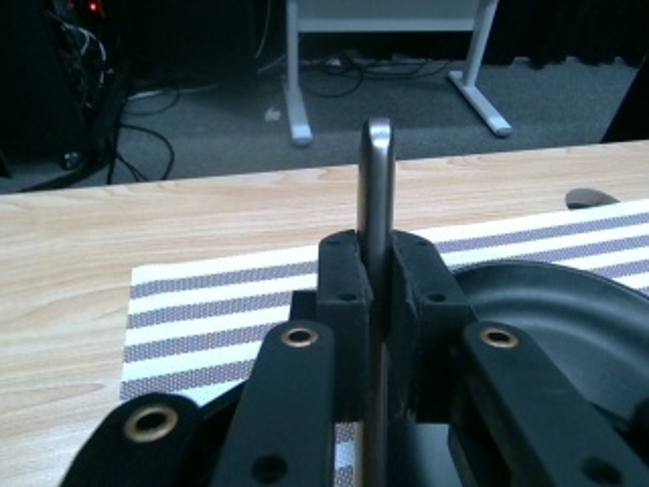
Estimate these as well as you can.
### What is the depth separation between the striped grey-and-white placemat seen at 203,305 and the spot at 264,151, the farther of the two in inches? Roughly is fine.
47 inches, approximately.

